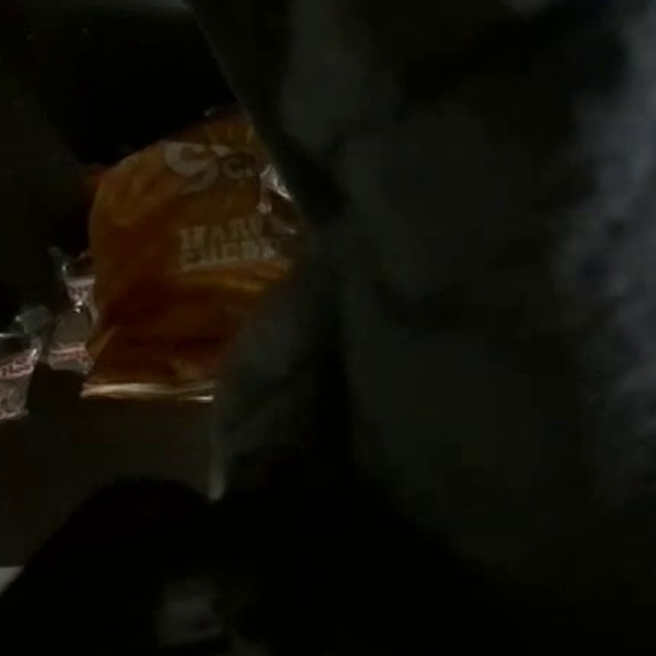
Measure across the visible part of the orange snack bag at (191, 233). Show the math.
Real span ≈ 11.7 cm
Endpoints: (185, 399), (196, 125)
Span in pixels = √((196 − 185)² + (399 − 125)²) = 274 px
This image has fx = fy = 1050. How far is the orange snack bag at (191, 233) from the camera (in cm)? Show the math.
Distance = focal length × real span / span in pixels = 1050 × 11.7 / 274 = 44.8 cm
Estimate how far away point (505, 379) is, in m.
0.088
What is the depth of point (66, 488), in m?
0.664
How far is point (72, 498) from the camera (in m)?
0.675
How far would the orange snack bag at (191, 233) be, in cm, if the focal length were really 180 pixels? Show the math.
Distance = focal length × real span / span in pixels = 180 × 11.7 / 274 = 7.7 cm
